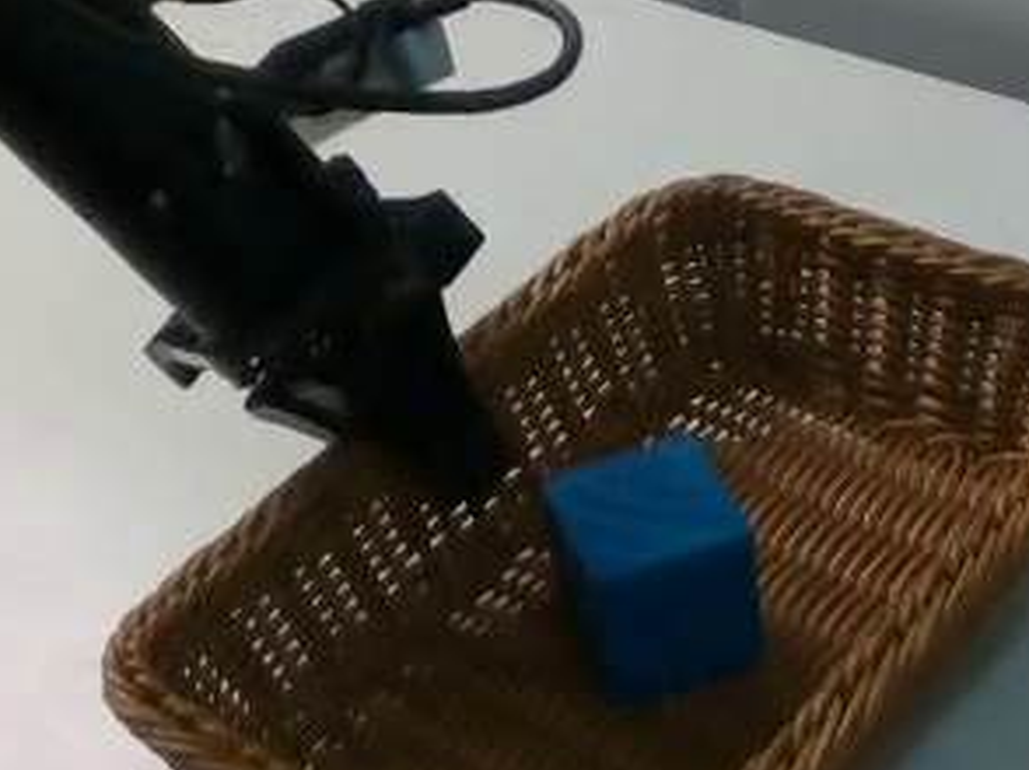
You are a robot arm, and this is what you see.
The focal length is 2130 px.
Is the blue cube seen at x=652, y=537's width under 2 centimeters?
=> No
